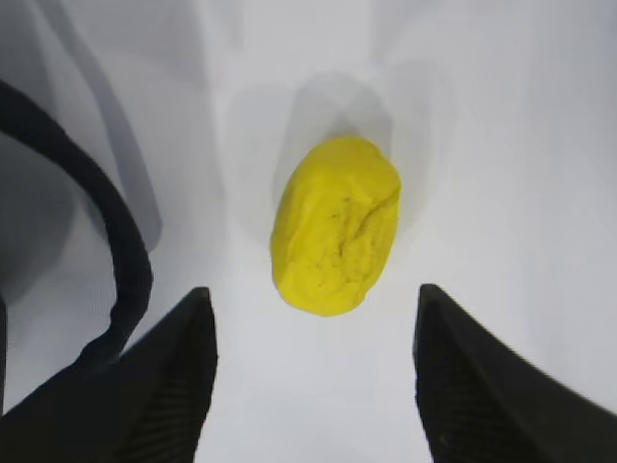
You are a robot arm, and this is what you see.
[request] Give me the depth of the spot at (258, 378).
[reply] 28.3 cm
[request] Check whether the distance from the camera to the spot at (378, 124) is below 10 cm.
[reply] no
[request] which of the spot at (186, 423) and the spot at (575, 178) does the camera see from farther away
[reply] the spot at (575, 178)
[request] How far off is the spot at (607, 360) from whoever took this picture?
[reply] 21.8 cm
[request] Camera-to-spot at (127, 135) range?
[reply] 26.6 cm
